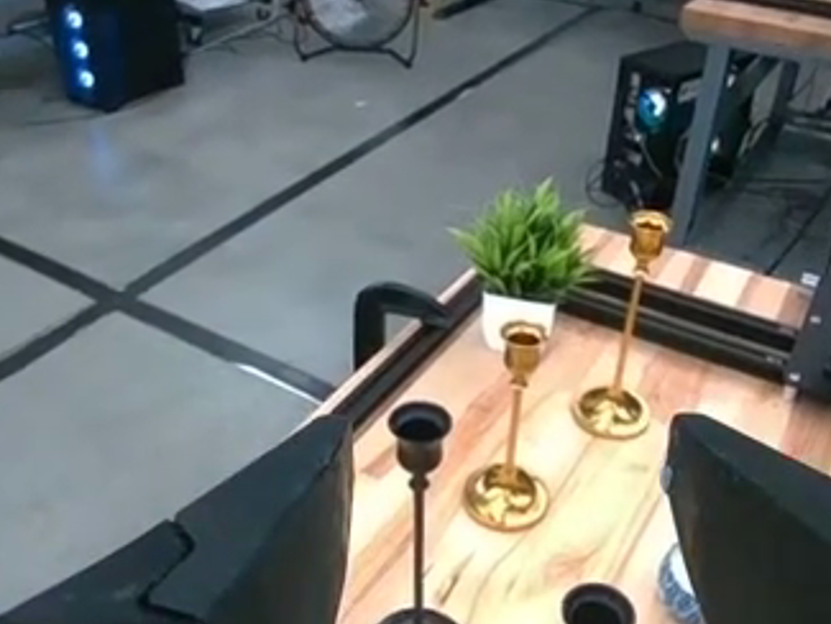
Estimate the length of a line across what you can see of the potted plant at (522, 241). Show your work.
Physical size ≈ 13.8 cm
Opposite edges: (508, 193), (549, 330)
Size in the image = √((549 − 508)² + (330 − 193)²) = 143 px
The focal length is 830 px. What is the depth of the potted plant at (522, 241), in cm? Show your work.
Distance = focal length × physical size / size in the image = 830 × 13.8 / 143 = 80.1 cm
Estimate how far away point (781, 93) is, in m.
3.218
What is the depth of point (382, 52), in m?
4.638
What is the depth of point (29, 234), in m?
2.814
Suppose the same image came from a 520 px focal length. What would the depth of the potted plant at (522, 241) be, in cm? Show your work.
Distance = focal length × physical size / size in the image = 520 × 13.8 / 143 = 50.2 cm
